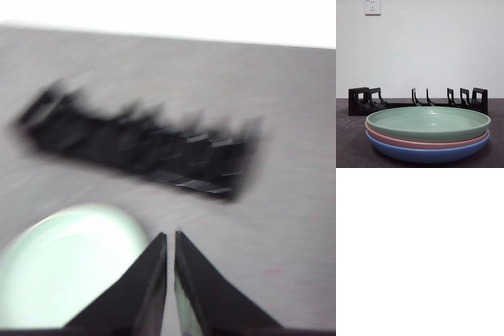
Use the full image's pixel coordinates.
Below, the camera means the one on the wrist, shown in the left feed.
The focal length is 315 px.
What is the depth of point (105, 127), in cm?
59.2
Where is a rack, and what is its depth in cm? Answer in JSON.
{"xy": [143, 150], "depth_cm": 53.6}
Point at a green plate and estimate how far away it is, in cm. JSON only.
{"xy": [62, 269], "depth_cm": 43.5}
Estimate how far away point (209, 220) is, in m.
0.467
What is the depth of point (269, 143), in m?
0.546
